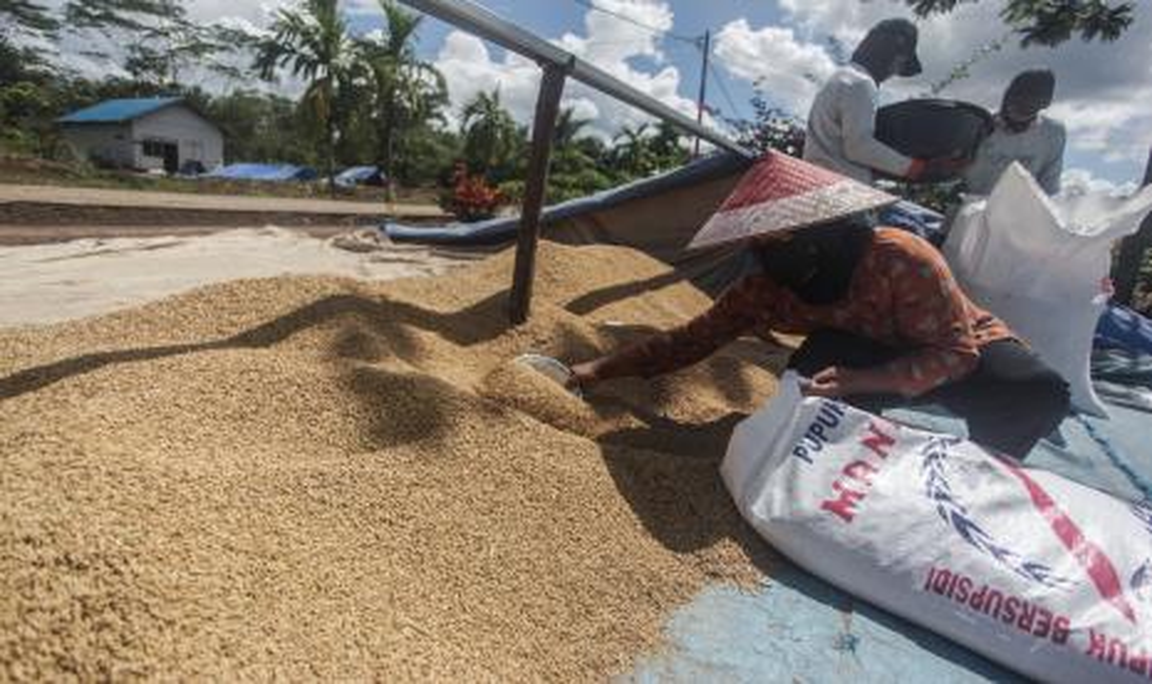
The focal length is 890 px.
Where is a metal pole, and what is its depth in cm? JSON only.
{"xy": [536, 189], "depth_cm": 242.8}
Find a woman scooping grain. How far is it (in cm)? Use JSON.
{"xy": [858, 313], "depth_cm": 190.6}
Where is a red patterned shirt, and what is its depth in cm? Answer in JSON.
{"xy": [870, 308], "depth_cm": 187.5}
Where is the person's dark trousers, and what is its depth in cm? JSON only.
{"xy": [974, 397], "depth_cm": 195.8}
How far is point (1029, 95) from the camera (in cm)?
297.0
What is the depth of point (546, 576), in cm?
141.5
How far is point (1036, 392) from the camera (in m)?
1.91
